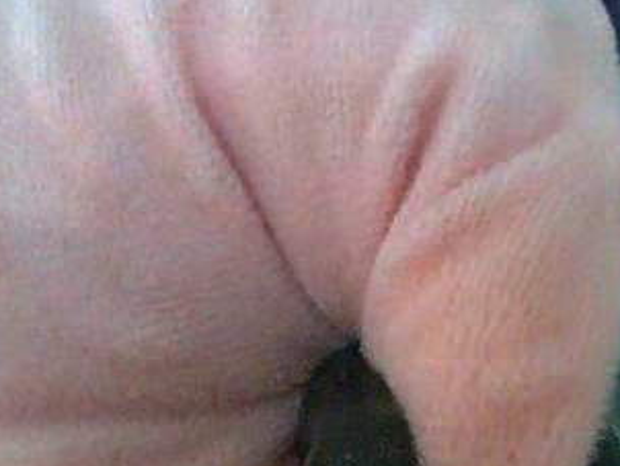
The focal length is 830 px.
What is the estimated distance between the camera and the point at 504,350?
6.4 centimetres

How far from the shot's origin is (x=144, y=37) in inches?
3.59

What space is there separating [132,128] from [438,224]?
3.5 cm

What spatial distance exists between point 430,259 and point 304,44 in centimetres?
2.7

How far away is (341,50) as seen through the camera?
8.4 cm

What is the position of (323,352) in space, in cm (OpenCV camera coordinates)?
(0.2, 1.4, 9.2)

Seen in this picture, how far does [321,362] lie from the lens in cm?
9.2

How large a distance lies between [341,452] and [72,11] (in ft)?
0.19

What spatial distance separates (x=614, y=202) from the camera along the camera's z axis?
0.234 feet

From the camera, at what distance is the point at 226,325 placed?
90mm

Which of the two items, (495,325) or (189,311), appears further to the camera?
(189,311)

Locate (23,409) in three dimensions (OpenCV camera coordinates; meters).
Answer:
(-0.029, 0.018, 0.086)

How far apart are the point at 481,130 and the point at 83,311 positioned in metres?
0.04

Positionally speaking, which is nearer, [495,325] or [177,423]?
[495,325]

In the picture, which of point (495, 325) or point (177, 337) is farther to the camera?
point (177, 337)

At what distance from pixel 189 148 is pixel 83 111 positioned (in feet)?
0.04

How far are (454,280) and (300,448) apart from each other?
0.03 m

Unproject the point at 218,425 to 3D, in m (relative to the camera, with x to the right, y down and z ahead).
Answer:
(-0.010, 0.022, 0.092)

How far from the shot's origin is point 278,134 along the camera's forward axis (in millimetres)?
86

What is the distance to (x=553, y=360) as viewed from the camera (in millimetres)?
62

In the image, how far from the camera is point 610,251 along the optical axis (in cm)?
6.9
